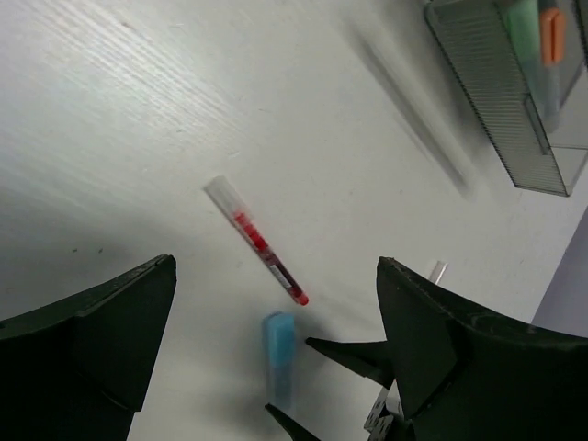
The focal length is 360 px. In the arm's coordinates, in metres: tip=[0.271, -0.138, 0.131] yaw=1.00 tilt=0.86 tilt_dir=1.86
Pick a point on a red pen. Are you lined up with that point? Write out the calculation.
Red pen: pixel (223, 195)
Going straight down, the gripper lands at: (174, 211)
Error right in the image ≈ 0.034 m
Error up in the image ≈ 0.008 m
Image right, in the arm's axes = (cos(yaw), sin(yaw)) = (cos(1.00), sin(1.00)) = (0.540, 0.841)
Image up, in the arm's axes = (-sin(yaw), cos(yaw)) = (-0.841, 0.540)
Move = error right × image right + error up × image up = 0.034 × (0.540, 0.841) + 0.008 × (-0.841, 0.540) = (0.012, 0.033) m
Goal = tip + move = (0.271, -0.138) + (0.012, 0.033) = (0.283, -0.105) m
Length of the move = √(0.012² + 0.033²) = 0.035 m
Lined up (within 0.02 m)? 0.035 ≥ 0.02, so no
